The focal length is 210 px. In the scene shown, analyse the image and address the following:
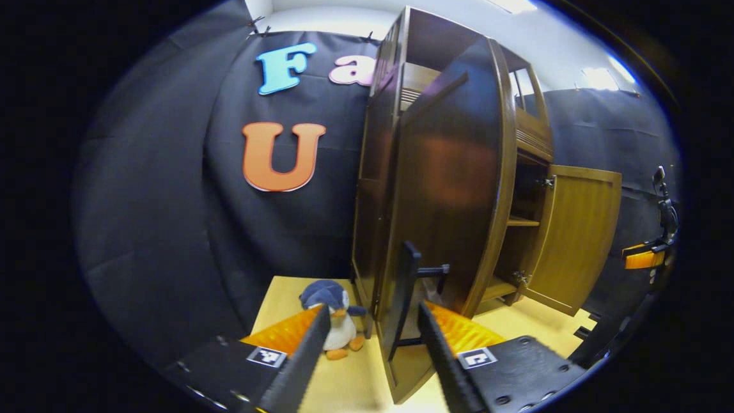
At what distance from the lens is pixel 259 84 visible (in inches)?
22.79

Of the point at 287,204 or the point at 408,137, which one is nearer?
the point at 408,137

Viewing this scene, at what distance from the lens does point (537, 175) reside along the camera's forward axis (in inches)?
19.10

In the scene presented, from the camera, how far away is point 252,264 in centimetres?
68.8

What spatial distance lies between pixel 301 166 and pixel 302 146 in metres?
0.08

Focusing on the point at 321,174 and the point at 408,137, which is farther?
the point at 321,174

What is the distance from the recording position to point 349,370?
28.8 centimetres

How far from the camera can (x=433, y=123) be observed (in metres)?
0.19

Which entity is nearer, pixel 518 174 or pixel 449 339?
pixel 449 339

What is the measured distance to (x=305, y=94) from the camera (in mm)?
655

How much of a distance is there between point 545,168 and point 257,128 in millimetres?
982

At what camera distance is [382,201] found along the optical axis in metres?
0.36

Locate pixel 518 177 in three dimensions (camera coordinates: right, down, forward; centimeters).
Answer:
(53.0, -12.7, 57.1)

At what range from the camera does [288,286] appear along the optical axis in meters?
0.65

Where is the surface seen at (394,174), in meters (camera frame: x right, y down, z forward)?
(0.046, -0.062, 0.336)

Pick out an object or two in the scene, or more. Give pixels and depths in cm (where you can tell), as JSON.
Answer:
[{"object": "shoe cabinet", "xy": [383, 176], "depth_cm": 36.3}, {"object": "plush penguin", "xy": [332, 311]}, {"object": "dark bar handle", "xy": [403, 304]}, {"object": "pale wooden floor", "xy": [282, 304], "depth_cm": 52.2}]

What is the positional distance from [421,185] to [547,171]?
554 millimetres

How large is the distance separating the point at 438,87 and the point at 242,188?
2.288 feet
